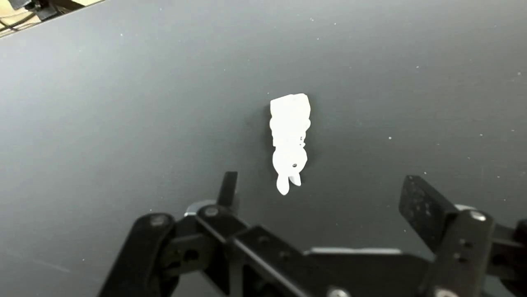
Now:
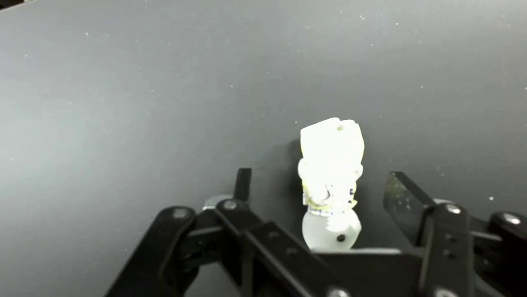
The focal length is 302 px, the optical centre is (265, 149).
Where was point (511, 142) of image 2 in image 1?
[405, 100]
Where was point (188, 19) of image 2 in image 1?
[192, 21]
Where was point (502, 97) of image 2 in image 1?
[402, 71]
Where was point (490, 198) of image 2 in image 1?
[390, 136]
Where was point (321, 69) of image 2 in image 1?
[284, 55]
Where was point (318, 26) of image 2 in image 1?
[281, 25]
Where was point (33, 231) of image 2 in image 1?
[102, 166]
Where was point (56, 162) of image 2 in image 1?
[111, 122]
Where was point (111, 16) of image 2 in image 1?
[137, 20]
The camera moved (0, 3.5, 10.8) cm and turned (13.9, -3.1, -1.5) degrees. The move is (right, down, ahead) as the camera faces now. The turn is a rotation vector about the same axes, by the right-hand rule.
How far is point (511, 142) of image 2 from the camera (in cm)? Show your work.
Match in image 1: (405, 100)
Lens distortion: small
Without the rotation = (405, 100) rotated by (-13.9, 3.1, 1.5) degrees = (424, 177)
Shift in x = 424 - 511 = -87 px
Pixels from centre = 424 - 265 = 159 px
Depth = (focal length * move right - pixels from centre * move ahead) / shift = (302 * 0 - 159 * 10.8) / (-87) = (0 - 1717.2) / (-87) = -1717.2 / (-87) = 19.7 cm
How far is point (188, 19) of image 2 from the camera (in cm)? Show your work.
Match in image 1: (192, 21)
Lens distortion: small
Without the rotation = (192, 21) rotated by (-13.9, 3.1, 1.5) degrees = (216, 100)
Shift in y = 100 - 19 = 81 px
Pixels from centre = 100 - 149 = -49 px
Depth = (focal length * move down - pixels from centre * move ahead) / shift = (302 * 3.5 - (-49) * 10.8) / 81 = (1057 - (-529.2)) / 81 = 1586.2 / 81 = 19.6 cm
